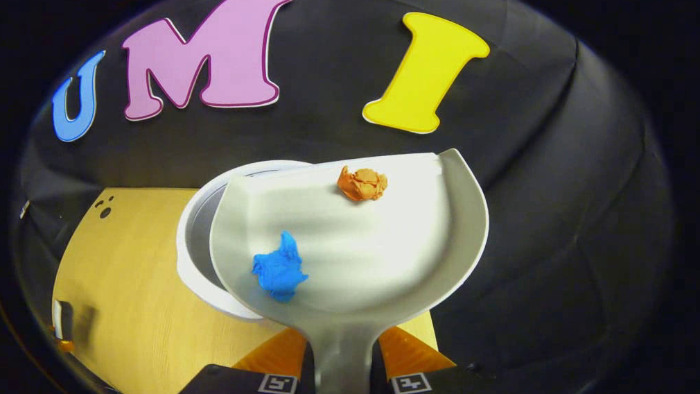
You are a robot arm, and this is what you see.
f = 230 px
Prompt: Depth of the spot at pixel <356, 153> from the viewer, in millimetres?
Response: 471 mm or so.

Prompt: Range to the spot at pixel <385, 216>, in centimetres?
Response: 16.5 cm or so.

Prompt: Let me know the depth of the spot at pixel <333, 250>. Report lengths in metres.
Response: Roughly 0.155 m.

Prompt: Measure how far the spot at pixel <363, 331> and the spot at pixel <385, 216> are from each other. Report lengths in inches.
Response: approx 3.7 in

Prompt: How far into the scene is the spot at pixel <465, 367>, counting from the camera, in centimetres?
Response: Somewhere near 5.2 cm.

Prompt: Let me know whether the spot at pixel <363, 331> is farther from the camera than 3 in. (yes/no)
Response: yes

